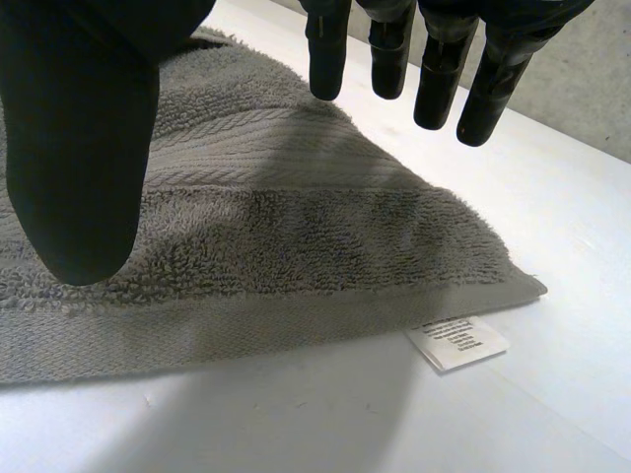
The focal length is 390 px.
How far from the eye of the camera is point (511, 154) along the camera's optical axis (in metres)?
0.415

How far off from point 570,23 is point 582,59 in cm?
5.1

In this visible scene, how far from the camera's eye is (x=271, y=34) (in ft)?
1.722

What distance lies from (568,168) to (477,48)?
256 mm

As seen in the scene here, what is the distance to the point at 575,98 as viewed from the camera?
1.791 ft

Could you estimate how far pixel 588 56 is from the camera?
0.521 meters

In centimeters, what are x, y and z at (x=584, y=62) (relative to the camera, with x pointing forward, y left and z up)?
(52.5, -37.2, 23.3)

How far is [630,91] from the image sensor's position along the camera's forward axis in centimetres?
51.3

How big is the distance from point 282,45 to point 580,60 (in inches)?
16.01

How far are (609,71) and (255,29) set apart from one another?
47.9 cm

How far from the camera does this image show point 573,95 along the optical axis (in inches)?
21.51

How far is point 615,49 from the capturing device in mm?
504

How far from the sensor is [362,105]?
394mm

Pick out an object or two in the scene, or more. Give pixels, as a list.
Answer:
- cloth [256, 237]
- white label [455, 342]

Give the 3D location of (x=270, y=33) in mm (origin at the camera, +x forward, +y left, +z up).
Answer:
(528, 57, 273)
